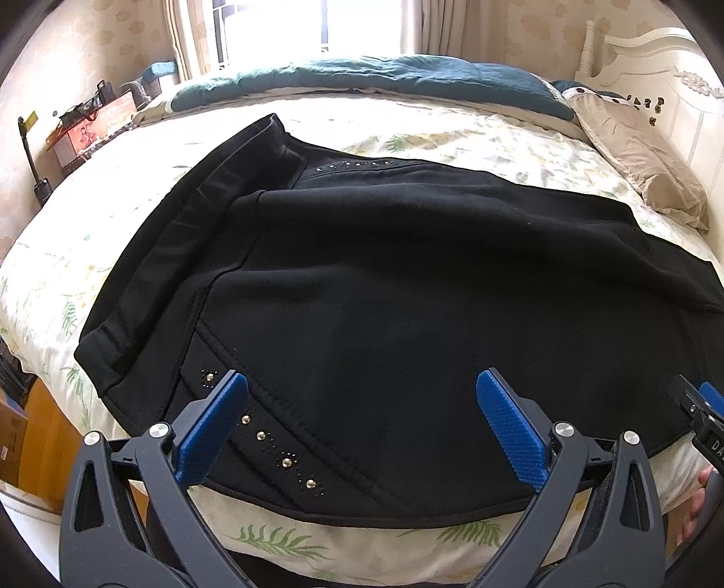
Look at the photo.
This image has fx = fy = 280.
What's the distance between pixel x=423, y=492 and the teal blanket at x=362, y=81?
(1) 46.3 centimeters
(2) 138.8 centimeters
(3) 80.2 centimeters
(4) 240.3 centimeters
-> 3
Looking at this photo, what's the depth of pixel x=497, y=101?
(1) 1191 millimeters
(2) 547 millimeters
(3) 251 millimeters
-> 2
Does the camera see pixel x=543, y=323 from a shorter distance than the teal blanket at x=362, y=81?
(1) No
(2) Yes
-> 2
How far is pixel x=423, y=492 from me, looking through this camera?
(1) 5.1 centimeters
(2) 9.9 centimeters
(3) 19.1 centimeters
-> 2
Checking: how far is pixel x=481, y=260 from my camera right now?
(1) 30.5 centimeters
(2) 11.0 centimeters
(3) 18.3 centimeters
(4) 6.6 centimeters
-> 3
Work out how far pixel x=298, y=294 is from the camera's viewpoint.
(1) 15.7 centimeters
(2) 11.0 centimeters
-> 1
